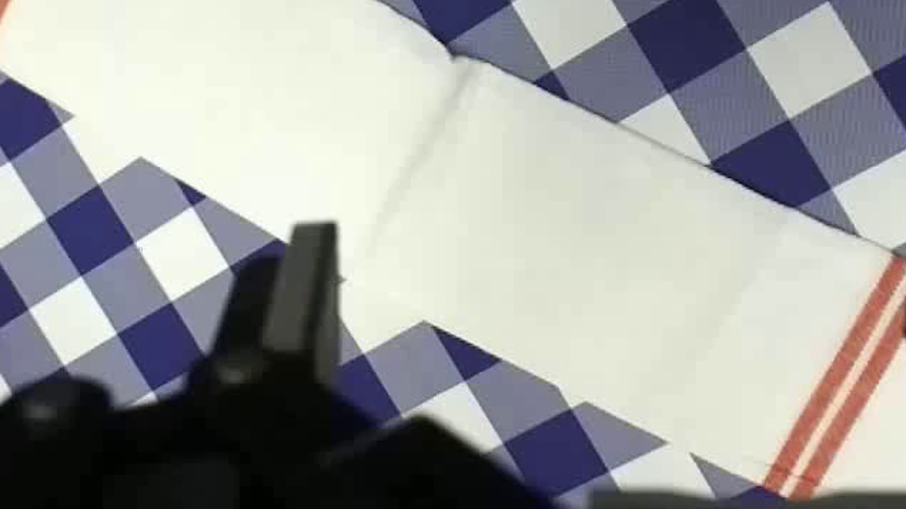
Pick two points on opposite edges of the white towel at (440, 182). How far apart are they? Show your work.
True span ≈ 17.4 cm
Edge pixels: (361, 340), (498, 70)
Span in pixels = √((498 - 361)² + (340 - 70)²) = 303 px
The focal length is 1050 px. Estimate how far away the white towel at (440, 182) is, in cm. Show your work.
Depth = focal length · true span / span in pixels = 1050 · 17.4 / 303 = 60.3 cm
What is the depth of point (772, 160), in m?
0.53
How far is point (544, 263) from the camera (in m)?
0.56
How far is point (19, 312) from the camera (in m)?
0.66
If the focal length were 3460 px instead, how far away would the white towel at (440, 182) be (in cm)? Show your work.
Depth = focal length · true span / span in pixels = 3460 · 17.4 / 303 = 198.7 cm
